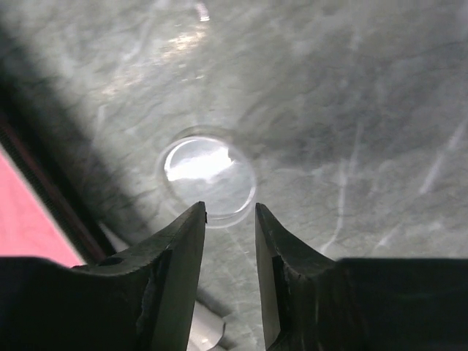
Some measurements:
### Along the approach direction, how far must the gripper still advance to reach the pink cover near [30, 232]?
8 mm

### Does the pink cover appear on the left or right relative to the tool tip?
Left

